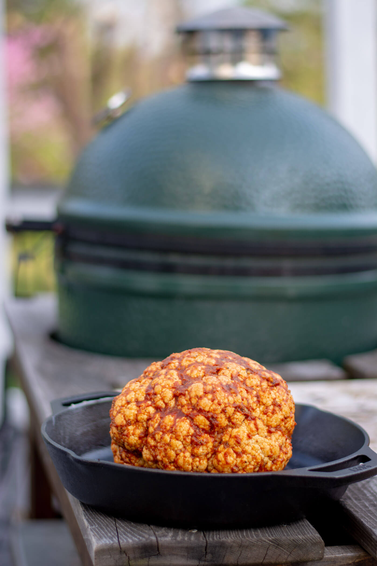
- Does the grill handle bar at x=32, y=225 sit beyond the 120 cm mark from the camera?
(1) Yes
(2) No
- 1
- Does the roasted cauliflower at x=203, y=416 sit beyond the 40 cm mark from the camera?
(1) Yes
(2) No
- 1
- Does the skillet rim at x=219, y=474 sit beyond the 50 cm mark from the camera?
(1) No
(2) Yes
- 2
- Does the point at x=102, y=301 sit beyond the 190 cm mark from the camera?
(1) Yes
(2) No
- 2
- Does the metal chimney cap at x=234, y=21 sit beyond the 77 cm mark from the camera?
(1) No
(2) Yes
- 2
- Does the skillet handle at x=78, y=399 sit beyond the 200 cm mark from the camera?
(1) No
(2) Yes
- 1
